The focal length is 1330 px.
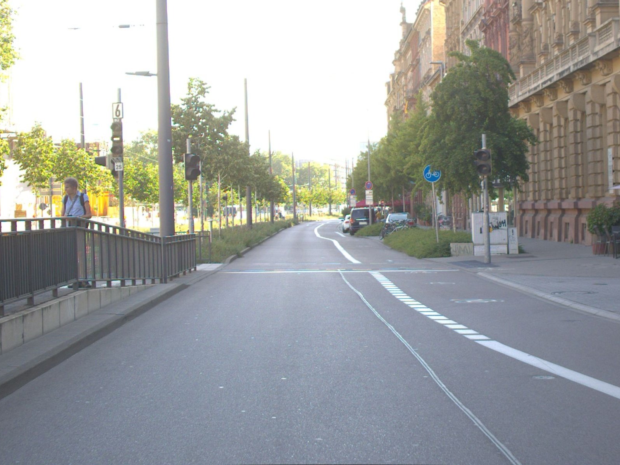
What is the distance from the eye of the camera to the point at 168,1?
1179 inches

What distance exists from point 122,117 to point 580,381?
2160 centimetres

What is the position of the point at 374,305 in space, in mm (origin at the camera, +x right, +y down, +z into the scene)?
(1016, 1131, 20766)

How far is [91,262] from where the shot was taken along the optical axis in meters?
18.0

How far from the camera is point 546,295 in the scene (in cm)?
2305

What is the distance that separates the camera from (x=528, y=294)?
23177 mm

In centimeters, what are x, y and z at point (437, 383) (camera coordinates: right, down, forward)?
(111, 131, 1159)

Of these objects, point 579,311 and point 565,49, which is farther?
point 565,49

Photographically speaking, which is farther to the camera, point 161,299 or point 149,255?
point 149,255

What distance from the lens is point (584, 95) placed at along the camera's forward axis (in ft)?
159

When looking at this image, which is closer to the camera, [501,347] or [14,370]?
[14,370]

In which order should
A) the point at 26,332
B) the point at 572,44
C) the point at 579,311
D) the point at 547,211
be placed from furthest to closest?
1. the point at 547,211
2. the point at 572,44
3. the point at 579,311
4. the point at 26,332

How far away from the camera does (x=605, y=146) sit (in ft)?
153

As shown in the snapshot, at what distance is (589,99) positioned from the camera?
48.4 metres

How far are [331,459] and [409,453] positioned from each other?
53 centimetres

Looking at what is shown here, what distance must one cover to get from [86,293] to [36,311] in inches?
109

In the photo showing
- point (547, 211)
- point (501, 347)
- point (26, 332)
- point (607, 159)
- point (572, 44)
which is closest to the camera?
point (26, 332)

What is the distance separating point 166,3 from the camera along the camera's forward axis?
2995 centimetres

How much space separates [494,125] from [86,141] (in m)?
36.7

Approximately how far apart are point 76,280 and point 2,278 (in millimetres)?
3796

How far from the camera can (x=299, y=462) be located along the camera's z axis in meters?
8.00

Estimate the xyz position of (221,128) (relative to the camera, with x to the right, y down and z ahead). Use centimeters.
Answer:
(-308, -361, 4620)

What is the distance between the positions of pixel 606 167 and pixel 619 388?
36.1 m
